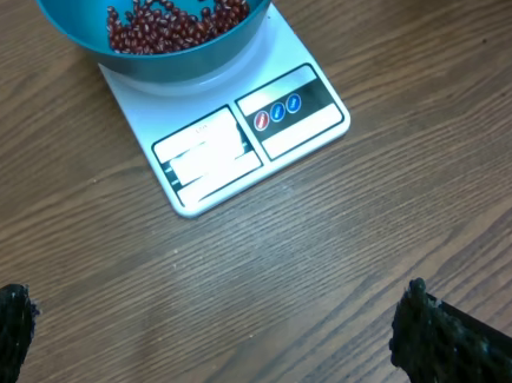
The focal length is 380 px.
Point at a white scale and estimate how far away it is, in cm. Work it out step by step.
Position in the image: (227, 124)
Opposite edges: (140, 145), (309, 53)
Apparent span = sqrt((309 - 140)^2 + (145 - 53)^2) = 192 px
True span: about 15.1 cm
Distance = focal length * true span / apparent span = 380 * 15.1 / 192 = 29.9 cm
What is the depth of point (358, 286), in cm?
27.1
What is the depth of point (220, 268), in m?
0.282
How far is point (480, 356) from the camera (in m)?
0.066
